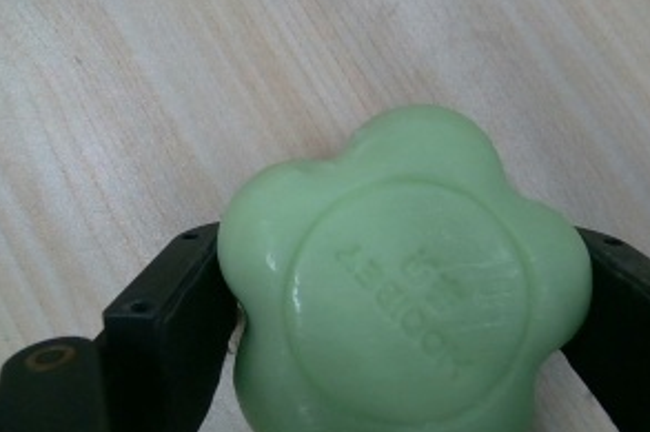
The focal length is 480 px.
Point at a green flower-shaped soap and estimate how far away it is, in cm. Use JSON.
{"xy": [409, 275], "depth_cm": 6.6}
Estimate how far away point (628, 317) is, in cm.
7.3
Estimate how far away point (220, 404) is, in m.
0.110
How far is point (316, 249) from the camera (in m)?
0.066
